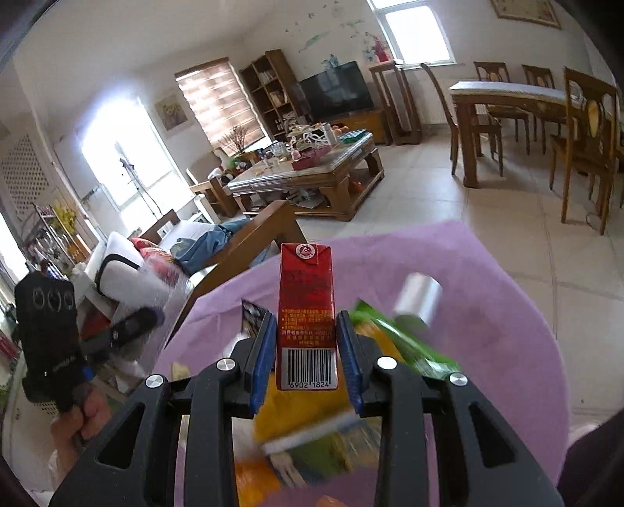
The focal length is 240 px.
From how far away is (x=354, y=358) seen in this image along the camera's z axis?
0.277ft

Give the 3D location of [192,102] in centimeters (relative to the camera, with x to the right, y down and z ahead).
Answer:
(-180.8, -249.2, 285.1)

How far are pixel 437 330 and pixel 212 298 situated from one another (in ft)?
1.31

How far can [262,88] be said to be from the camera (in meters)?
3.33

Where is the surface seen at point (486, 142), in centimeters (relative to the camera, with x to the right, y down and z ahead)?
(196.9, -131.2, 187.0)

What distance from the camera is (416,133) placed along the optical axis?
8.024 feet

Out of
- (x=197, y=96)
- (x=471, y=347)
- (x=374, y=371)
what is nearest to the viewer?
(x=374, y=371)

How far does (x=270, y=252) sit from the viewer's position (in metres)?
1.14

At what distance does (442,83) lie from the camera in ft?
6.55

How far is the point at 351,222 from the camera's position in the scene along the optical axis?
1778 millimetres

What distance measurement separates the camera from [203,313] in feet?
1.40

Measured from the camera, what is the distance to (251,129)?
12.050 ft

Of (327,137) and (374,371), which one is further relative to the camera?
(327,137)

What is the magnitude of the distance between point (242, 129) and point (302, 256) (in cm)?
423.3

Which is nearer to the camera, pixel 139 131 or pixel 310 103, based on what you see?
pixel 139 131

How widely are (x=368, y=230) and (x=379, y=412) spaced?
1.64 metres

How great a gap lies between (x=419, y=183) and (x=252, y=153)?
2.29 m
